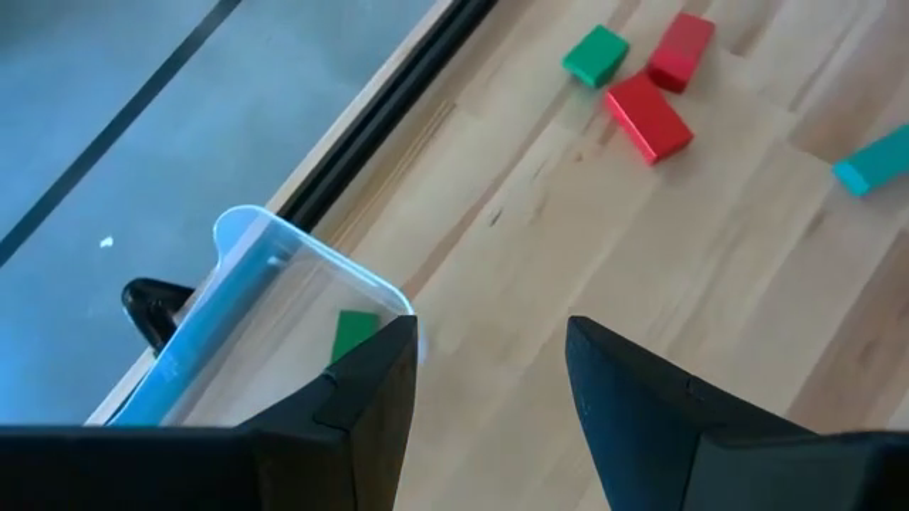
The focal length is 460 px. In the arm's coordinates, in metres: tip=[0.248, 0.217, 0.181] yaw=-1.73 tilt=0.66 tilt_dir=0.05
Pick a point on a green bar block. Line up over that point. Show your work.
Green bar block: at (878, 162)
Going straight down, the gripper lands at: (525, 378)
Error right in the picture ≈ 0.224 m
Error up in the picture ≈ 0.126 m
Picture right, in the arm's axes = (cos(yaw), sin(yaw)) = (cos(-1.73), sin(-1.73)) = (-0.159, -0.987)
Picture up, in the arm's axes = (-sin(yaw), cos(yaw)) = (0.987, -0.159)
Move = error right · picture right + error up · picture up = 0.224 · (-0.159, -0.987) + 0.126 · (0.987, -0.159) = (0.089, -0.241) m
Target = tip + move = (0.248, 0.217) + (0.089, -0.241) = (0.337, -0.024) m
Distance to move = √(0.089² + (-0.241)²) = 0.257 m
Lined up before moving (within 0.02 m)? 0.257 ≥ 0.02, so no
